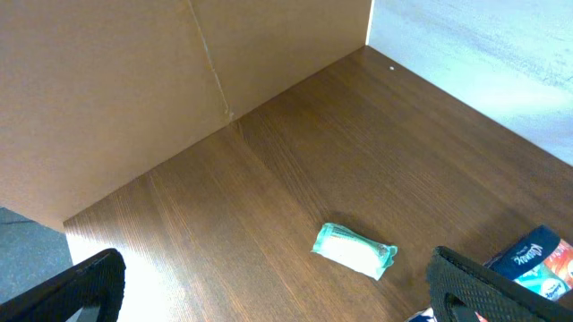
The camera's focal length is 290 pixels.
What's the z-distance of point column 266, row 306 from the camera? It's roughly 43.9 centimetres from the lens.
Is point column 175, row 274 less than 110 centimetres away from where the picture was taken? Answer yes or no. Yes.
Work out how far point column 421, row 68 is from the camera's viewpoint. Estimated at 67.0 centimetres.
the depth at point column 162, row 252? I'd estimate 50.5 centimetres.
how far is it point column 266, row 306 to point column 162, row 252 About 20.6 centimetres, straight-line.
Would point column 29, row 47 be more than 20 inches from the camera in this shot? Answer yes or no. No.
